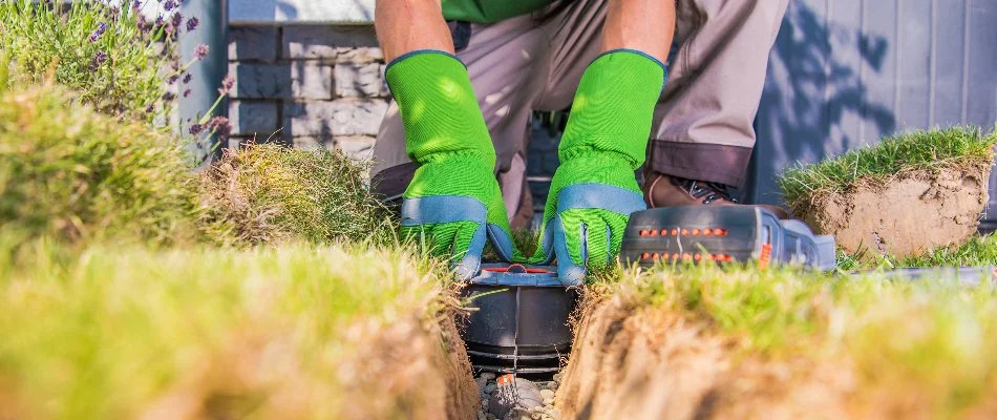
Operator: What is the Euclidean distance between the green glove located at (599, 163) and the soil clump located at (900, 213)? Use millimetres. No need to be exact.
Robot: 573 millimetres
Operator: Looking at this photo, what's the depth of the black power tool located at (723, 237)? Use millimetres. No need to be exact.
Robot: Somewhere near 971 millimetres.
